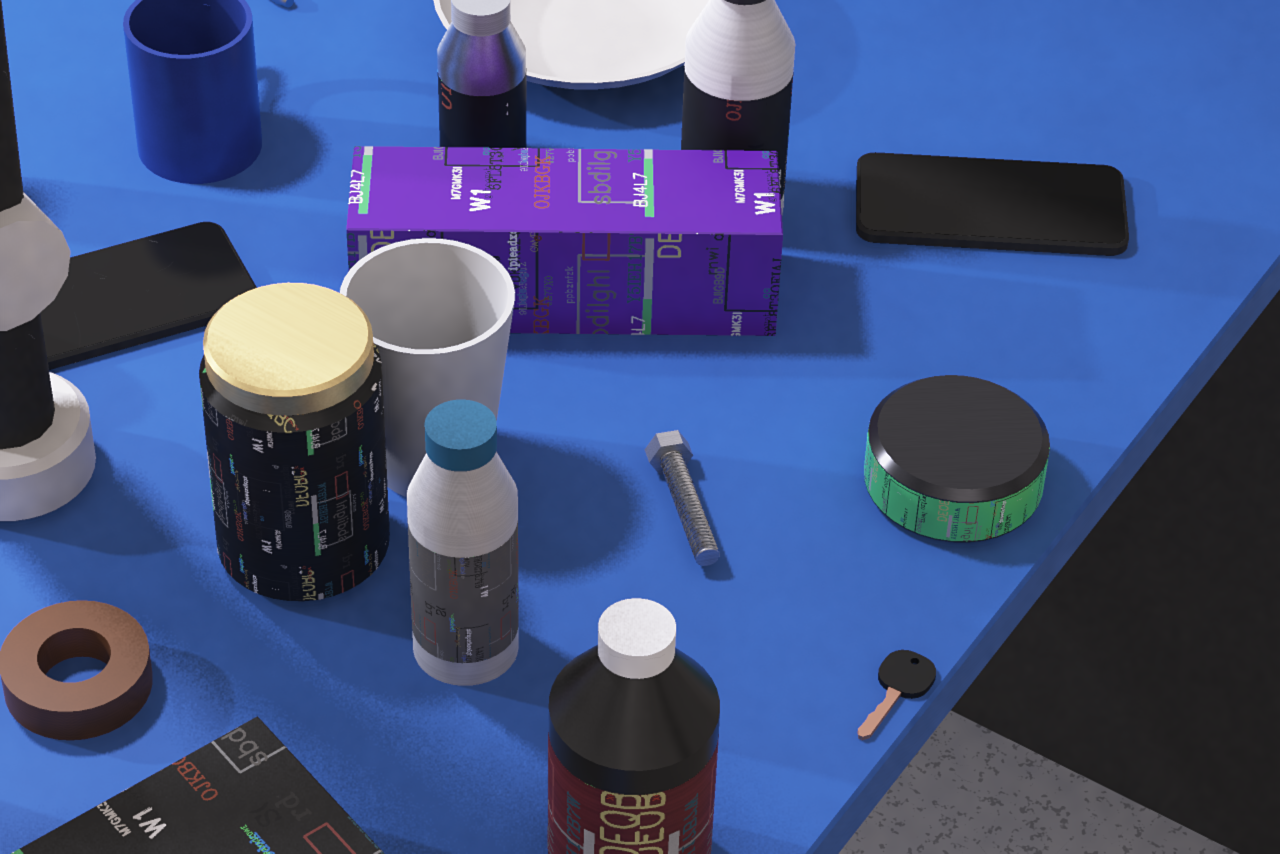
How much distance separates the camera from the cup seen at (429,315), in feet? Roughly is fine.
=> 5
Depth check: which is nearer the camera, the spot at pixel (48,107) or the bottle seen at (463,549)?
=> bottle seen at (463,549)
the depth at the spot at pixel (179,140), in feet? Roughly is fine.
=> 5
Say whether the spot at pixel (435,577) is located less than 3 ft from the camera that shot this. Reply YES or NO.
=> NO.
